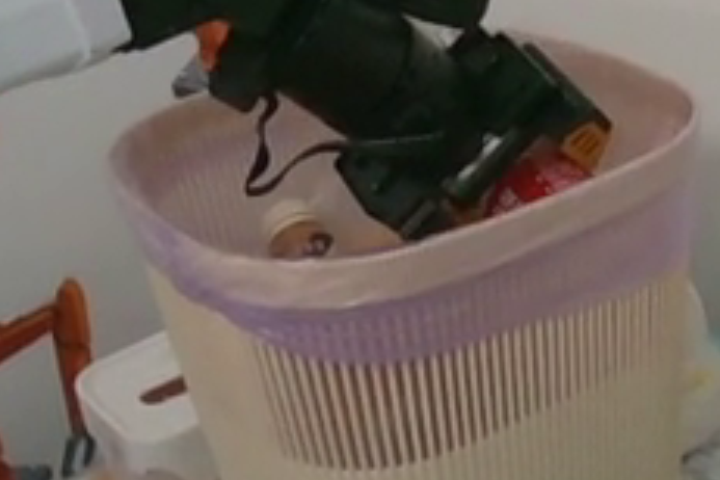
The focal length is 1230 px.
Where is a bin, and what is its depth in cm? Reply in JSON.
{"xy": [431, 469], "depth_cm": 51.4}
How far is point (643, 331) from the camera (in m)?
0.550
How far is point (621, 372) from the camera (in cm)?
54.9
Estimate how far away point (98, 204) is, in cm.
92.0
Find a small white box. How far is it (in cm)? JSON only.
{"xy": [151, 437], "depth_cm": 76.2}
